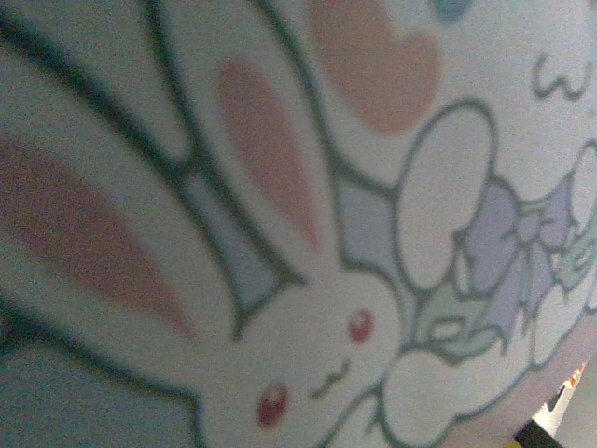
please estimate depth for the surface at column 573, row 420 0.463m
